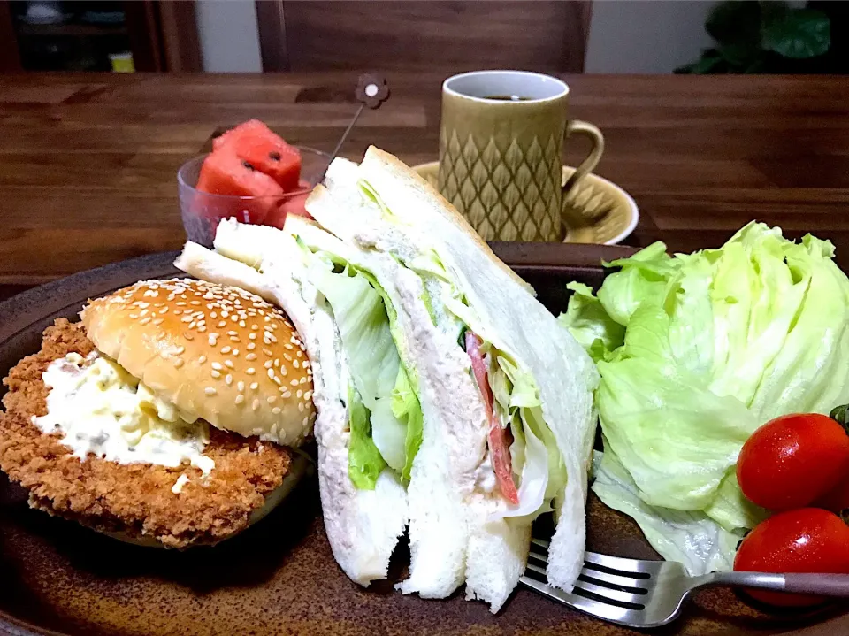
Distance (the decorative cocktail pick seen at (367, 99), the sandwich half seen at (506, 371)) = 267 mm
Distance (the sesame seed bun seen at (210, 355), the spot at (259, 409)) = 23 mm
Distance (the spot at (538, 447), the spot at (178, 318)) = 122 mm
the sandwich half seen at (506, 371) camera distance = 308 mm
